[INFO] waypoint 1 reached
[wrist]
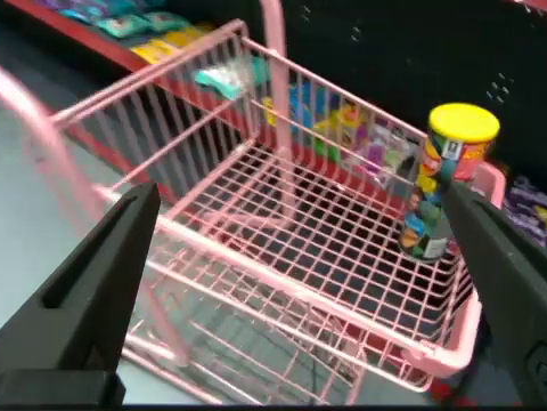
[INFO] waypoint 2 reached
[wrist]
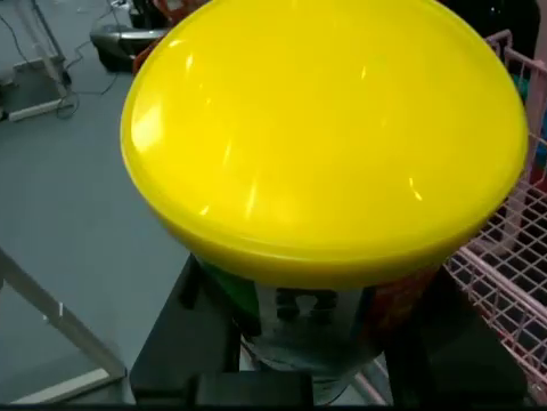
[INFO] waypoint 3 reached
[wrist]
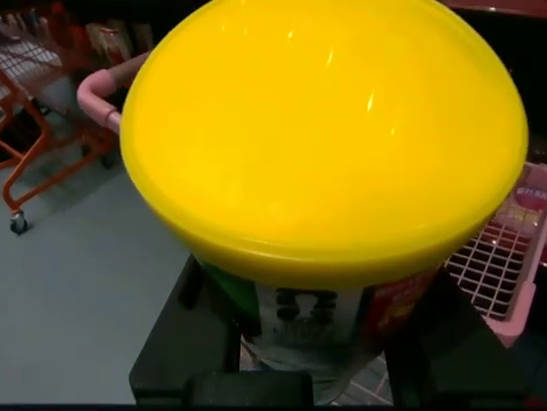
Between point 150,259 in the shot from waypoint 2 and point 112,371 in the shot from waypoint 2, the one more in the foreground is point 112,371 in the shot from waypoint 2.
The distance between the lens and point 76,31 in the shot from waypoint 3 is 169 cm.
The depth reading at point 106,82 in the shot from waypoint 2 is 230 cm.
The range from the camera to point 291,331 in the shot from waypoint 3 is 7 cm.
